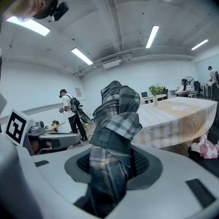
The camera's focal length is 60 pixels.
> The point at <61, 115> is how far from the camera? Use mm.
Somewhere near 2597 mm.
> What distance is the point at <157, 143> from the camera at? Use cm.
Looks like 38.3 cm.
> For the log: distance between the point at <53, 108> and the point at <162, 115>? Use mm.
I'd say 3338 mm.
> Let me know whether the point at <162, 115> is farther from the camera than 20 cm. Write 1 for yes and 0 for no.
1
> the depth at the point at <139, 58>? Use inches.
Roughly 118.0 in from the viewpoint.
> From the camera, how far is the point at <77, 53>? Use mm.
Looks like 1871 mm.
